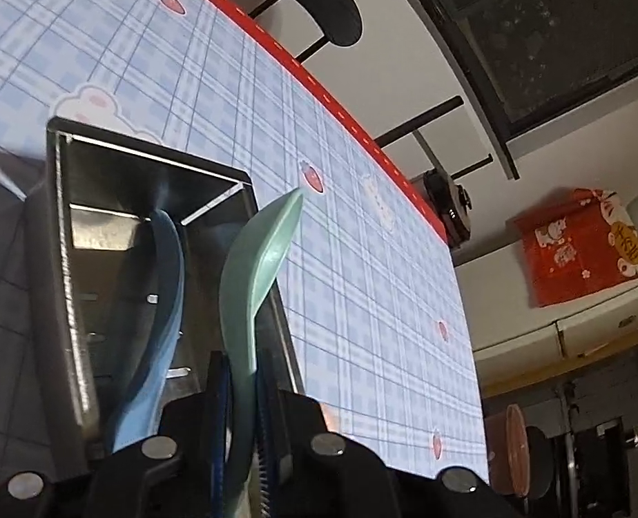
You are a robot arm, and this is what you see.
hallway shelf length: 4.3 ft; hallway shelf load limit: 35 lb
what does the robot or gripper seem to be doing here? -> it seems to be picking up a spoon from a metal tray, or putting one into it.
Compute the depth of the mint-green plastic spoon located at (262, 260) in camera coordinates. [centimetres] Tell me briefly. -> I'd say 12.2 cm.
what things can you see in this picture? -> there are spoons, a metal tray, a checked tablecloth, a black gripper, a red patterned cloth or bag and some dark furniture in the background.
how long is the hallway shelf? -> the hallway shelf is 4.3 ft long.
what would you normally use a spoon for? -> a spoon is normally used for scooping, stirring or eating food.
